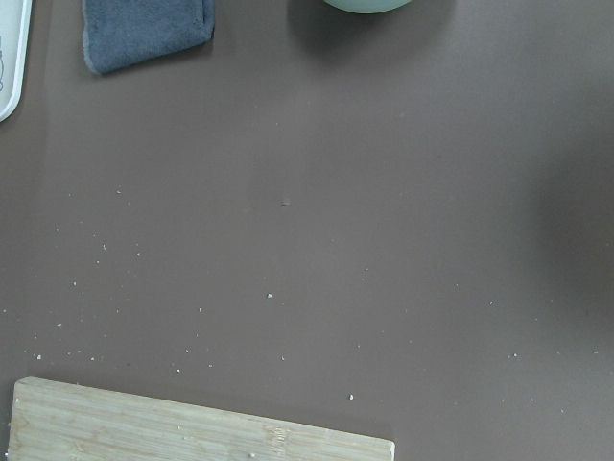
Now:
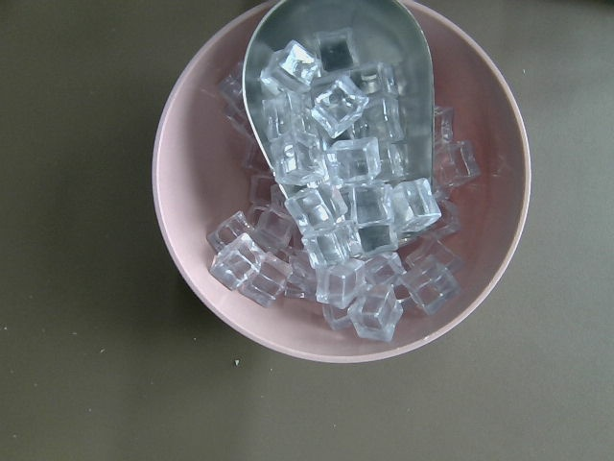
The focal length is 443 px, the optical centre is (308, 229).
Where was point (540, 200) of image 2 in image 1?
out of view
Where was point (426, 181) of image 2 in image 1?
out of view
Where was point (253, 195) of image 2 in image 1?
out of view
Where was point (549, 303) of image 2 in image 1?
out of view
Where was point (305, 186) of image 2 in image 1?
out of view
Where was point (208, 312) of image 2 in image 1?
out of view
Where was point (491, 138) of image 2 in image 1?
out of view
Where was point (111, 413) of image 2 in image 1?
out of view
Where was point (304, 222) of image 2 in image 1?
out of view
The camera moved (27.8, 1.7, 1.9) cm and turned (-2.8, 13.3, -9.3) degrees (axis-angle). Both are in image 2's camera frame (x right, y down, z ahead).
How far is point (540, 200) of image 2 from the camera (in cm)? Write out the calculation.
In image 1: out of view, so can't triangulate
Depth ≈ 33.0 cm
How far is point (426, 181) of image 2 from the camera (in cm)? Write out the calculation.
In image 1: out of view, so can't triangulate
Depth ≈ 24.1 cm
